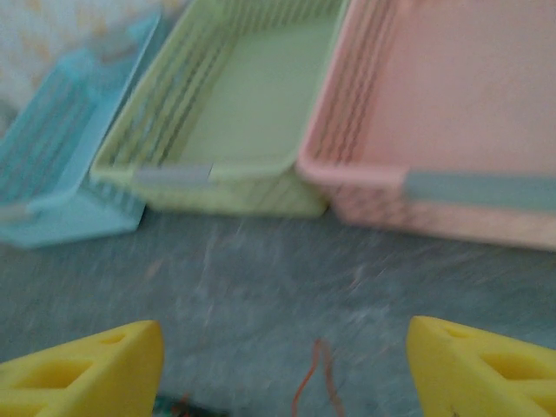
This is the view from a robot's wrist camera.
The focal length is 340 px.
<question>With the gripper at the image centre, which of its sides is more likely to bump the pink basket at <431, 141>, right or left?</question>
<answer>right</answer>
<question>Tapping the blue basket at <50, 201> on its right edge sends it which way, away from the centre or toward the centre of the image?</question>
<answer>away from the centre</answer>
